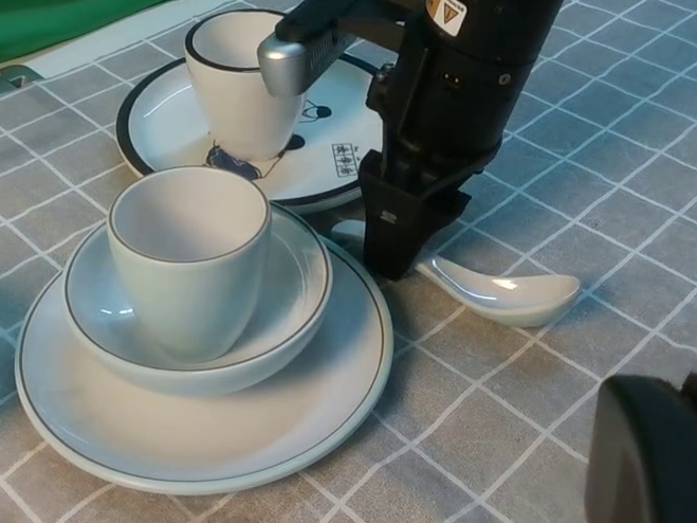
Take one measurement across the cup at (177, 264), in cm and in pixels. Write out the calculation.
Physical size: about 6.6 cm
Edge pixels: (114, 264), (266, 264)
Apparent size = 266 - 114 = 152 px
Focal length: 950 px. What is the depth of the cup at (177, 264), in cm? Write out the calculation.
Depth = focal length * physical size / apparent size = 950 * 6.6 / 152 = 41.2 cm
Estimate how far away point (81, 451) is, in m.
0.412
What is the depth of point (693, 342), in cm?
48.6
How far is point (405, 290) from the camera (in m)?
0.516
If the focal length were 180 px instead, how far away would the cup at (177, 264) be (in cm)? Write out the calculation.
Depth = focal length * physical size / apparent size = 180 * 6.6 / 152 = 7.8 cm
